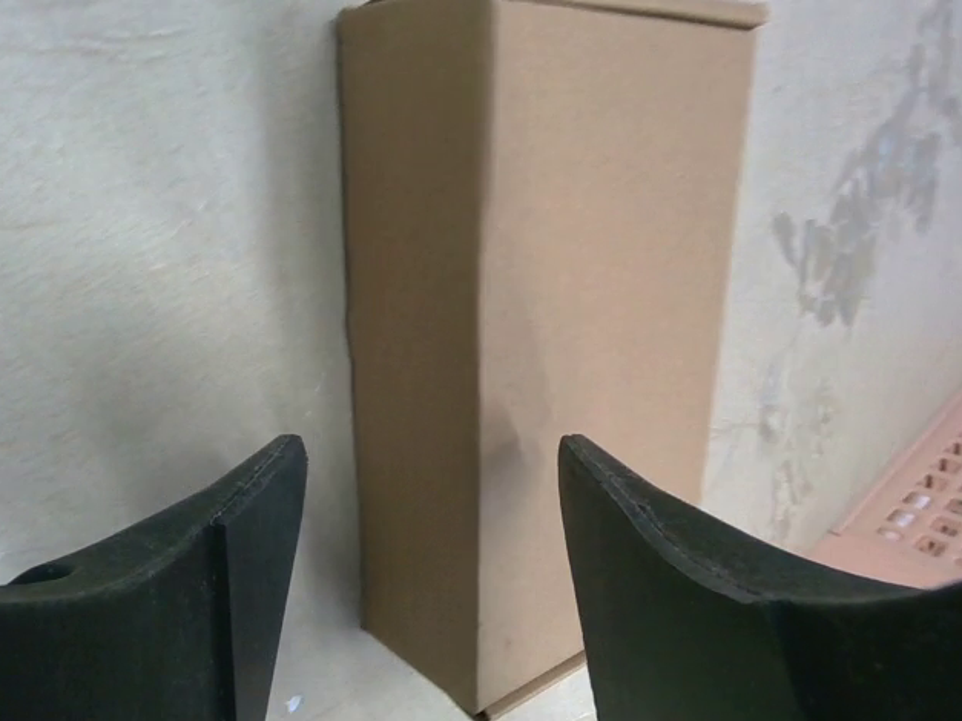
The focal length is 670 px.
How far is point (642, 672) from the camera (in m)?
0.091
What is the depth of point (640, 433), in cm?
18.2
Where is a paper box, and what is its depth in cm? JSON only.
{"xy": [542, 307], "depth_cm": 15.0}
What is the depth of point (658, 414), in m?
0.185
